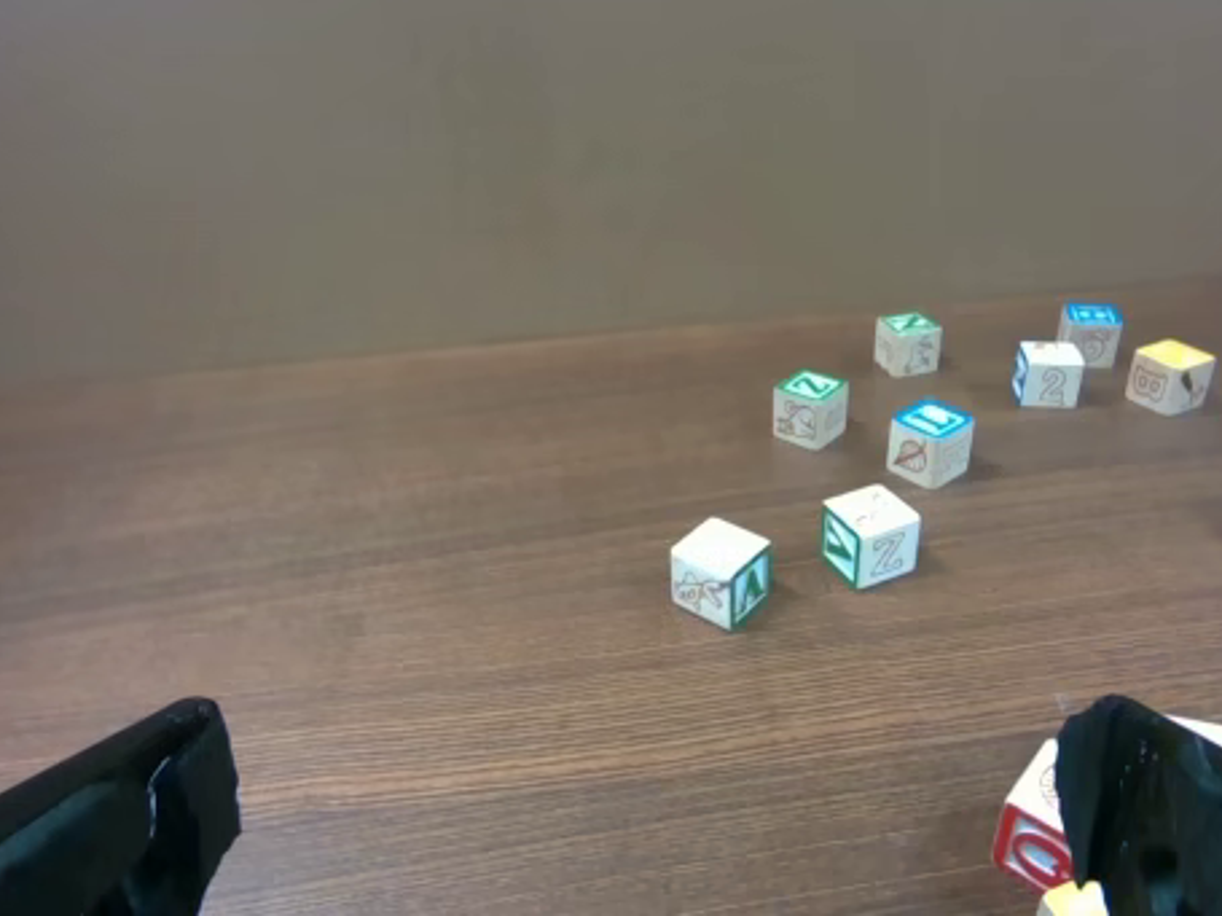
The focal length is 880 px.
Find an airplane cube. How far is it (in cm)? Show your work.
Pixel: (933, 431)
Edge pixels: (923, 484), (937, 401)
Size in the image = sqrt((937 - 923)^2 + (484 - 401)^2) = 84 px
Real size ≈ 4.2 cm
Depth = focal length * real size / size in the image = 880 * 4.2 / 84 = 44.0 cm
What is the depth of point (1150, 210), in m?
0.63
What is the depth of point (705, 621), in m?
0.36
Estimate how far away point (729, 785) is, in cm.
28.7
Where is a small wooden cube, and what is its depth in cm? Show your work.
Pixel: (1172, 374)
Edge pixels: (1157, 412), (1181, 341)
Size in the image = sqrt((1181 - 1157)^2 + (412 - 341)^2) = 75 px
Real size ≈ 4.2 cm
Depth = focal length * real size / size in the image = 880 * 4.2 / 75 = 49.3 cm
